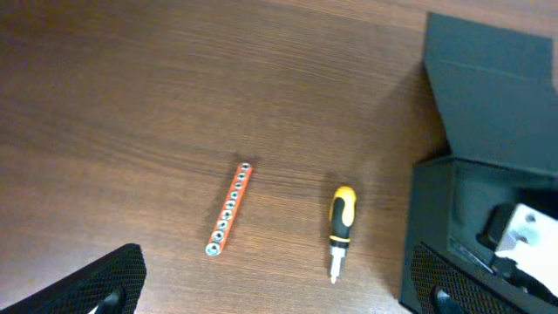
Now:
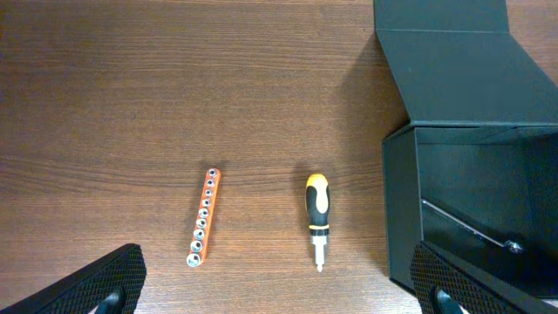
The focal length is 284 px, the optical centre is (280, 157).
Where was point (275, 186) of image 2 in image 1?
[303, 191]
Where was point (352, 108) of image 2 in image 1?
[389, 129]
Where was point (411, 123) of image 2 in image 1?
[452, 155]
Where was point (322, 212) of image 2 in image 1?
[346, 225]
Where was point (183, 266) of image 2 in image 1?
[200, 253]
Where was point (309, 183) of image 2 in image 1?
[337, 194]
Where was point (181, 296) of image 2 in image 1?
[192, 282]
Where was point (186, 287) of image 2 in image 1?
[198, 275]
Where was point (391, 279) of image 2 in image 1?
[399, 303]
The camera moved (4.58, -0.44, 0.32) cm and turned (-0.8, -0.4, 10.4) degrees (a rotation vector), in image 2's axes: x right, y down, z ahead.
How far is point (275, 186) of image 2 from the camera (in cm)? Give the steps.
In image 1: (303, 191)
Lens distortion: small
With the camera's turn undone = (303, 191) rotated by (0.8, 0.4, -10.4) degrees = (310, 182)
Parallax in x = 310 − 275 = 35 px
Pixels from centre = 310 − 280 = 30 px
Depth = (focal length × move right − pixels from centre × move ahead) / parallax = (284 × 4.58 − 30 × 0.32) / 35 = (1300.72 − 9.6) / 35 = 1291.12 / 35 = 36.9 cm
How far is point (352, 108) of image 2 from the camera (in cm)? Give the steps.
In image 1: (389, 129)
Lens distortion: small
With the camera's turn undone = (389, 129) rotated by (0.8, 0.4, -10.4) degrees = (384, 105)
Parallax in x = 384 − 352 = 32 px
Pixels from centre = 384 − 280 = 104 px
Depth = (focal length × move right − pixels from centre × move ahead) / parallax = (284 × 4.58 − 104 × 0.32) / 32 = (1300.72 − 33.28) / 32 = 1267.44 / 32 = 39.6 cm
